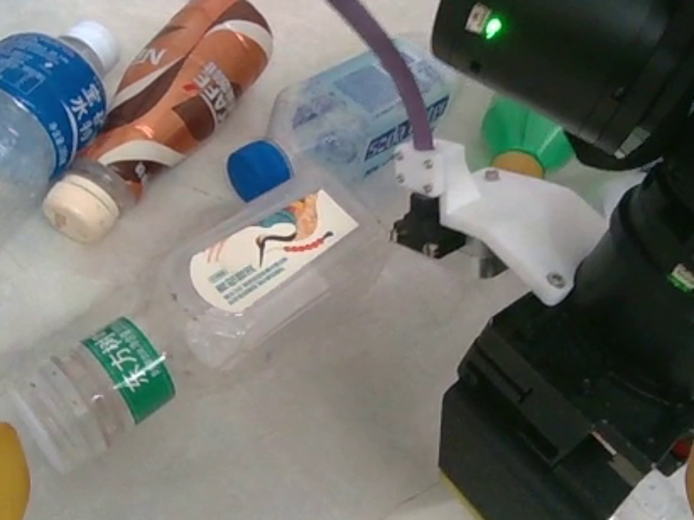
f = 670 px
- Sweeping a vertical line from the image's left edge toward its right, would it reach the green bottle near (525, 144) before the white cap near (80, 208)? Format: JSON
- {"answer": "no"}
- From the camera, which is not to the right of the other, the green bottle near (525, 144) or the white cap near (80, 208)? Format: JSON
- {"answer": "the white cap"}
